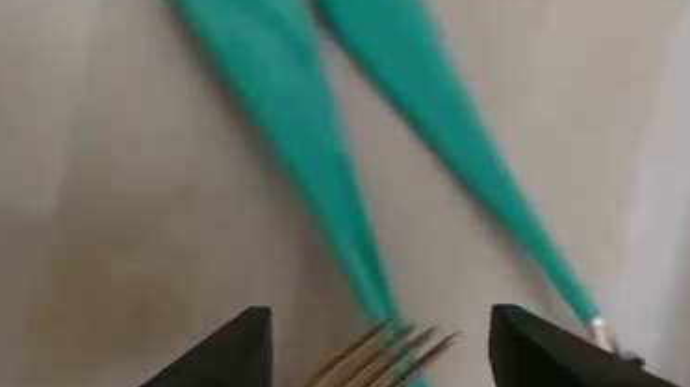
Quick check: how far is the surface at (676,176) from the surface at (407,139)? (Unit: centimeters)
10
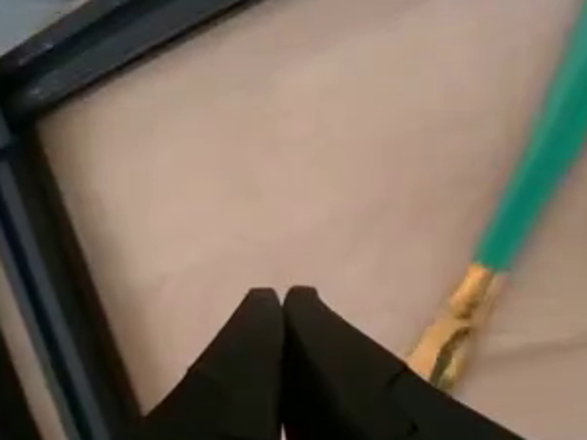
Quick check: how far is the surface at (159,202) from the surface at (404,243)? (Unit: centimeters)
8
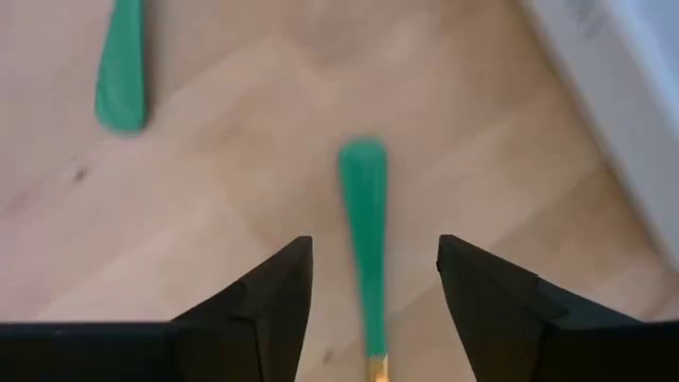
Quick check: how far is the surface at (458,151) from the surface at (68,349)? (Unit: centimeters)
15
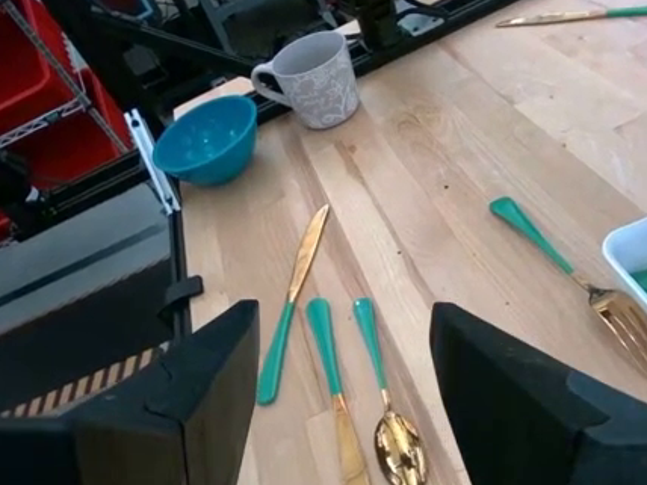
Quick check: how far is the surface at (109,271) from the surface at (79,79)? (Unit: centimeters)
86
